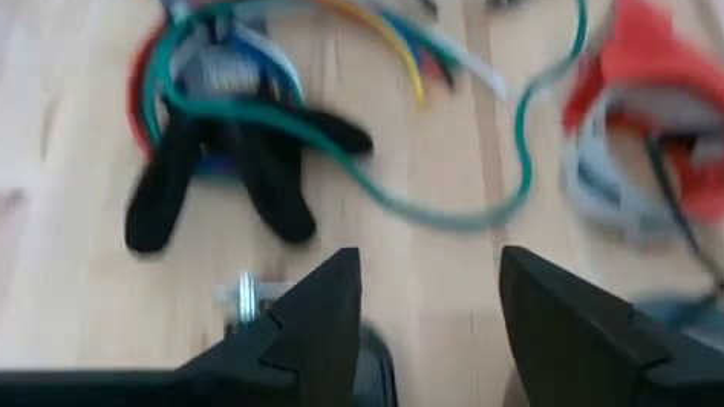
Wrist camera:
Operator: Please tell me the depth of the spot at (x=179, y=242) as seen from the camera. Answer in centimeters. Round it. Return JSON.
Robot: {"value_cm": 28}
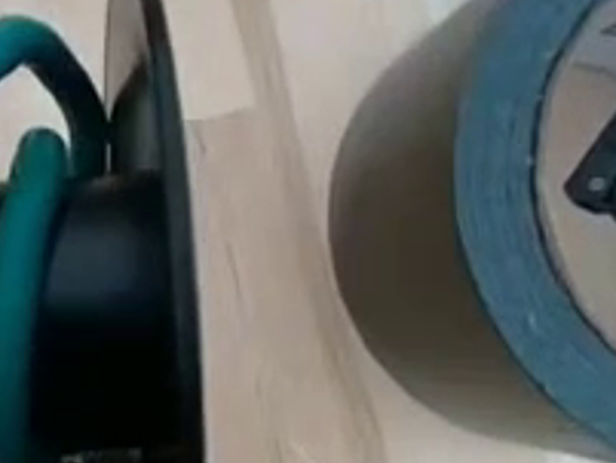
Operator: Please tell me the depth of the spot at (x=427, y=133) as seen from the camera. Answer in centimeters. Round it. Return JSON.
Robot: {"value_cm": 19}
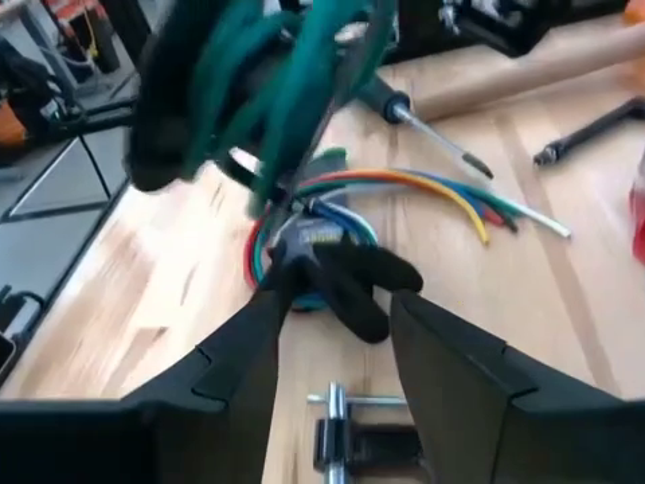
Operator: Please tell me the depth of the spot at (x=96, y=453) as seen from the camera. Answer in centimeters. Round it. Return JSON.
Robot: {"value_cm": 3}
